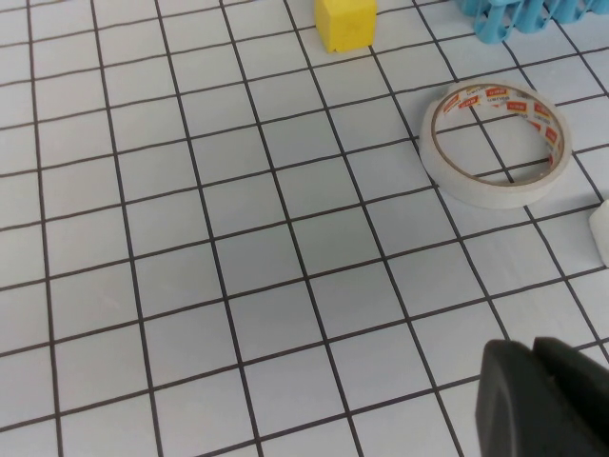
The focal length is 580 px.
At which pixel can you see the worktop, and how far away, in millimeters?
[190,239], 373 millimeters

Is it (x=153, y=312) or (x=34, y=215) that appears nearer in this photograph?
(x=153, y=312)

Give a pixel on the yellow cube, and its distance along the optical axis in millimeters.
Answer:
[344,22], 435 millimeters

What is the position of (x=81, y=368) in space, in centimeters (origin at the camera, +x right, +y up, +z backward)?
(-12.7, -7.6, -32.9)

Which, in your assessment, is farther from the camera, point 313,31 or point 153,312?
point 313,31

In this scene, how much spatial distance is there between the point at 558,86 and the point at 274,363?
0.300 m

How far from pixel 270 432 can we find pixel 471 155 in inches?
9.06

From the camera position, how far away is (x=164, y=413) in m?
0.317

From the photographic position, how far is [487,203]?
1.245ft

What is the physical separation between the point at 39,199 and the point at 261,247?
0.501 feet

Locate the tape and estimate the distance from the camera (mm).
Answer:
(496,142), 412 mm

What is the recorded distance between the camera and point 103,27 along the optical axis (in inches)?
18.70

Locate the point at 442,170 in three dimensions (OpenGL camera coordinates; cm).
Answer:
(8.9, 4.2, -38.2)

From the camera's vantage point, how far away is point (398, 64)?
453mm

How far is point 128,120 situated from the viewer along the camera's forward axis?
424 mm

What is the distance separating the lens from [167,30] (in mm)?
473

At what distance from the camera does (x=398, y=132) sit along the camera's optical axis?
16.47 inches

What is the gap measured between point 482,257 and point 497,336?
0.052 m

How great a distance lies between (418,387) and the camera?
1.068ft
